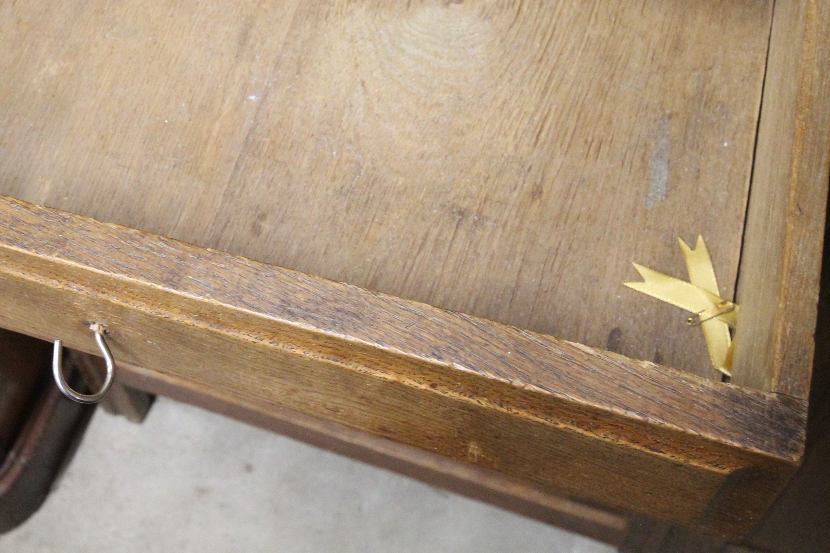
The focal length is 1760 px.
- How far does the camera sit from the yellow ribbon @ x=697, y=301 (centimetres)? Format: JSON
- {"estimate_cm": 71.0}
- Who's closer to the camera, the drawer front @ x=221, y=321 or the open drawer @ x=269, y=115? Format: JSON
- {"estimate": "drawer front"}
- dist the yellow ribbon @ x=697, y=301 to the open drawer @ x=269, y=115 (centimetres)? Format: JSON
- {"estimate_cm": 20.3}
